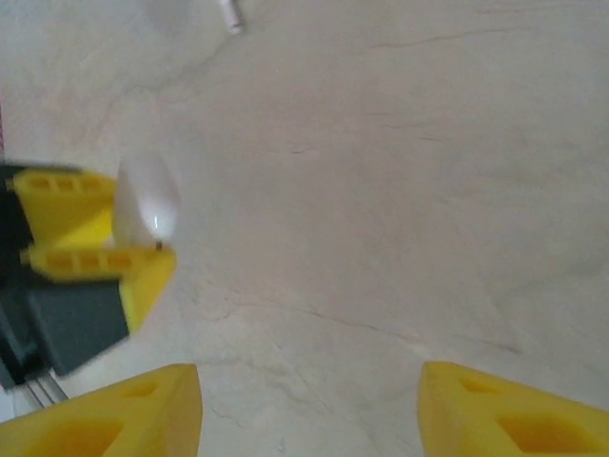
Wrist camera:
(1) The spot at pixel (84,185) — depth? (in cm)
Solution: 24.1 cm.
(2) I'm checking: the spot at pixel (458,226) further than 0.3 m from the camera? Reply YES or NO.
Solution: NO.
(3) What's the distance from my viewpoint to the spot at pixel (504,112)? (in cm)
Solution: 16.4 cm.
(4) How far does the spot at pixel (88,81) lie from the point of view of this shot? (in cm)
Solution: 38.8 cm.
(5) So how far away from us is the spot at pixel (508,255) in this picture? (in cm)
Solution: 17.2 cm.
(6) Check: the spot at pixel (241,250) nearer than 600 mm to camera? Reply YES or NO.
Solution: YES.
